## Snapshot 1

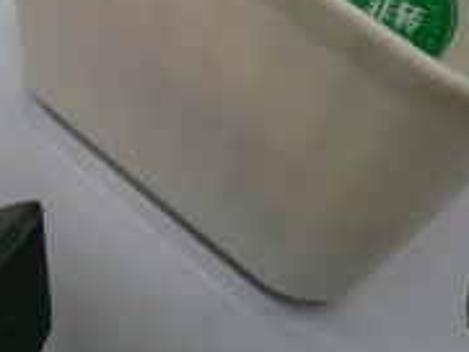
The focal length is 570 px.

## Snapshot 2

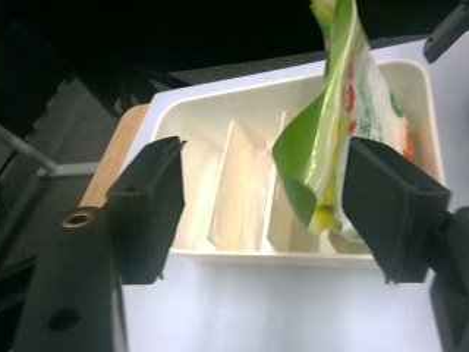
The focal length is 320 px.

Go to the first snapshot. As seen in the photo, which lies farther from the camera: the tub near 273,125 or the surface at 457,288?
surface at 457,288
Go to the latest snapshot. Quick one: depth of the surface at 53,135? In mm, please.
1925
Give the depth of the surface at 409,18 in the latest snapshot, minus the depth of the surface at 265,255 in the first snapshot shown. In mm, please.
969
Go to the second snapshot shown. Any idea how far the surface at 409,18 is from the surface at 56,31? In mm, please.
1252
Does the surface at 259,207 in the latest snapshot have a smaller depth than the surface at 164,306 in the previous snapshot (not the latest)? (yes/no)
no
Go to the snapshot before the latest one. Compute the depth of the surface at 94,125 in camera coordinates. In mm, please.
166
